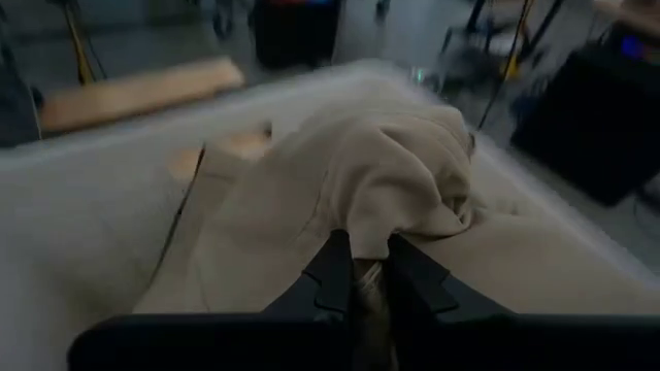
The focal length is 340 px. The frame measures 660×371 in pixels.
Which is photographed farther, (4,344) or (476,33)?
(476,33)

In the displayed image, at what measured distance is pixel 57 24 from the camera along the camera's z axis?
1.753m

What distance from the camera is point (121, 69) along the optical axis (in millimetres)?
1616

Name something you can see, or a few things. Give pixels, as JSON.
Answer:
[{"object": "beige garment", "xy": [392, 176]}]

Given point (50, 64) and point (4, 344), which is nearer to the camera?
point (4, 344)

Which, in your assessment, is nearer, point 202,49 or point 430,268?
point 430,268

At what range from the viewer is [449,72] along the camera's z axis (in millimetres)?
2209

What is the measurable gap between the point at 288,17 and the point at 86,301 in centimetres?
157.2

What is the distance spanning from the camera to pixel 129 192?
0.220 metres

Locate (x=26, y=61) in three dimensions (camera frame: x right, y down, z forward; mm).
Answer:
(-1406, -576, 1518)

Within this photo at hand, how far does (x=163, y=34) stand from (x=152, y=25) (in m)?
0.132

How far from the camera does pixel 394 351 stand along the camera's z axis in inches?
3.26

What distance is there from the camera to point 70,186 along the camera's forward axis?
0.194 m

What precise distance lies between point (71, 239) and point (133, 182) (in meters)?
0.054

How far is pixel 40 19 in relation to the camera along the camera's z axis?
1.761 metres

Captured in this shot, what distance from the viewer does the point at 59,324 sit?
0.616ft

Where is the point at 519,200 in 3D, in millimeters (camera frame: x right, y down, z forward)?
(131, 10, 233)

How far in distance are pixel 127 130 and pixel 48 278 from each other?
102 millimetres
